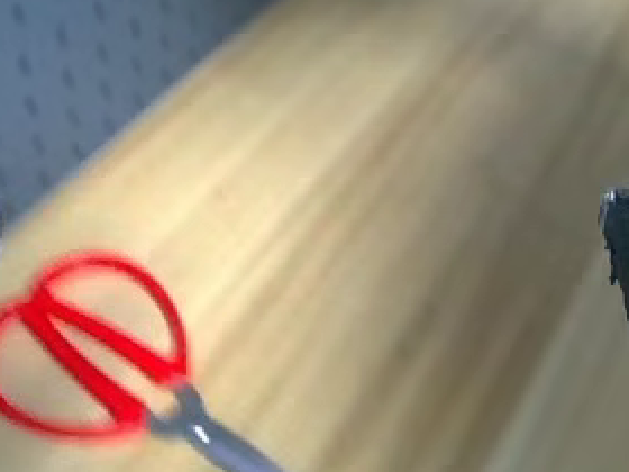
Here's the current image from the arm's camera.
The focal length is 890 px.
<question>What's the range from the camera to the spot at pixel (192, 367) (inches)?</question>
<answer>Around 14.0 in.</answer>
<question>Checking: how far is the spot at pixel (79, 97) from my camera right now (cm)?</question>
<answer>Around 40.2 cm.</answer>
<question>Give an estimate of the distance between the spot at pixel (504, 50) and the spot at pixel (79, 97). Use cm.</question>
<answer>Best guess: 24.5 cm.</answer>
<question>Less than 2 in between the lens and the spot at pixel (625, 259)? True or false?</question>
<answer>False</answer>
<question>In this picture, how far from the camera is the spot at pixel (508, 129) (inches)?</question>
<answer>Roughly 18.3 in.</answer>
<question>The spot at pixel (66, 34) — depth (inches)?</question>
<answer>Somewhere near 14.6 in.</answer>
